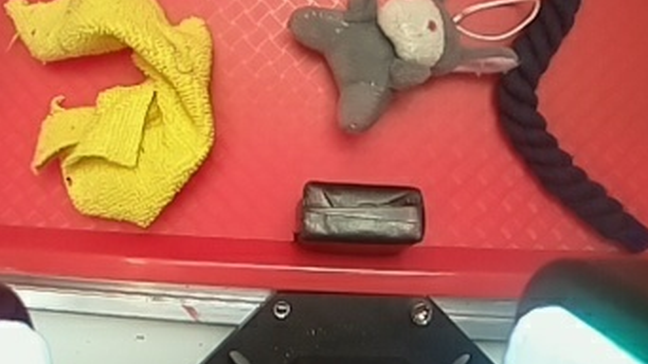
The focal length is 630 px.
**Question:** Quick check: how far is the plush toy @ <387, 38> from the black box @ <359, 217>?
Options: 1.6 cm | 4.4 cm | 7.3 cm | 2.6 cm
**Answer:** 7.3 cm

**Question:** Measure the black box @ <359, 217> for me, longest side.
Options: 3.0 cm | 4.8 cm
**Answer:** 4.8 cm

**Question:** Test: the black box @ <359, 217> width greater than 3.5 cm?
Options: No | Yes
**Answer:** No

